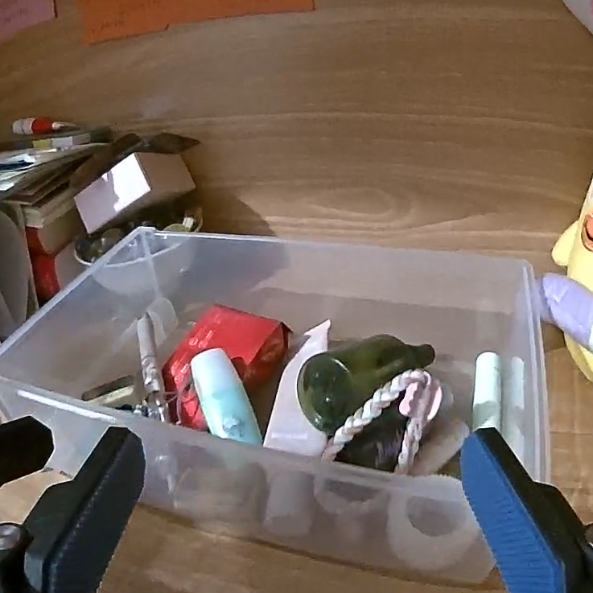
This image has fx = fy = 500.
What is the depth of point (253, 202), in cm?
41.1
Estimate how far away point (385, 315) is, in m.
0.309
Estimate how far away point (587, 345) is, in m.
0.210
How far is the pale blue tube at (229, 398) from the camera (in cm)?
27.6
